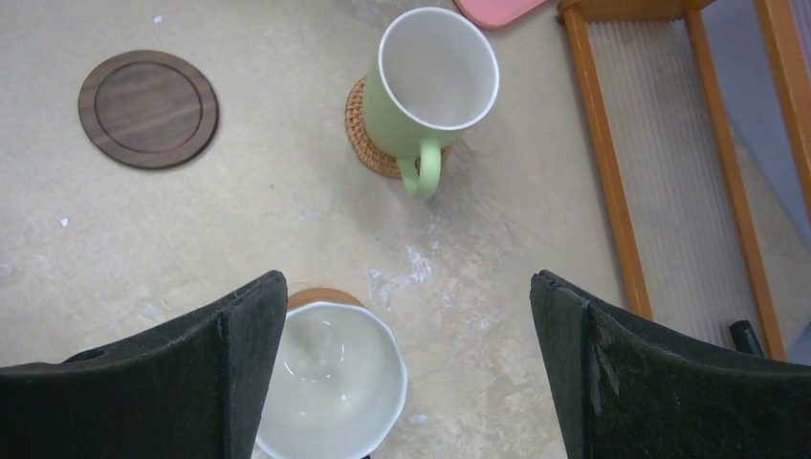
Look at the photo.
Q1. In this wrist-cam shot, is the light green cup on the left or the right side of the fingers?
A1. right

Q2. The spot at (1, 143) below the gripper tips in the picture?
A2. no

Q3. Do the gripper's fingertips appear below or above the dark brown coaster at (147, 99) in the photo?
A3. below

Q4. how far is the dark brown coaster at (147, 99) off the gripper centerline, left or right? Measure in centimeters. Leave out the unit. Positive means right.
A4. -19.3

